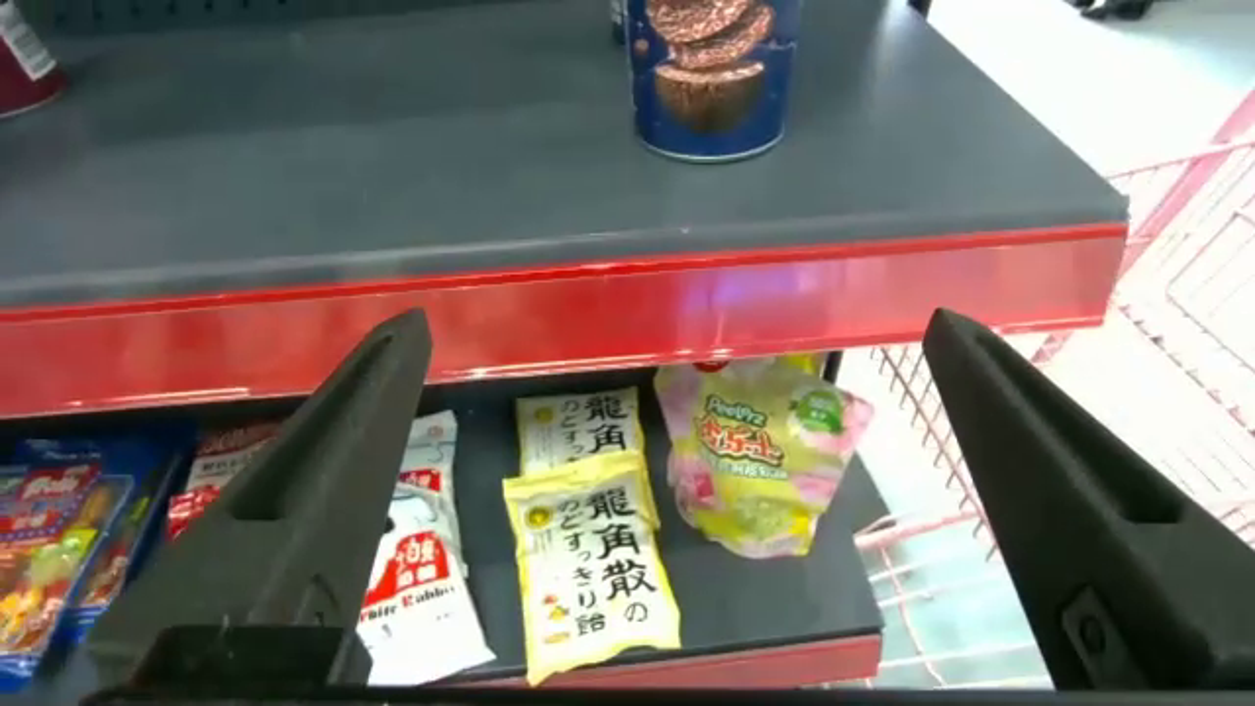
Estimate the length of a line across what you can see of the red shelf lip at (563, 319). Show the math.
Physical size ≈ 4.1 cm
Opposite edges: (559, 266), (567, 371)
Size in the image = √((567 − 559)² + (371 − 266)²) = 105 px
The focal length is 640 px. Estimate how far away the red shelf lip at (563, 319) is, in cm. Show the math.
Depth = focal length × physical size / size in the image = 640 × 4.1 / 105 = 25.0 cm
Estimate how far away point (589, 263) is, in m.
0.231
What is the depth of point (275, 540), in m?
0.074
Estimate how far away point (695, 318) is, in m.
0.245
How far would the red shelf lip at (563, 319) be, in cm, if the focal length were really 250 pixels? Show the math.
Depth = focal length × physical size / size in the image = 250 × 4.1 / 105 = 9.8 cm
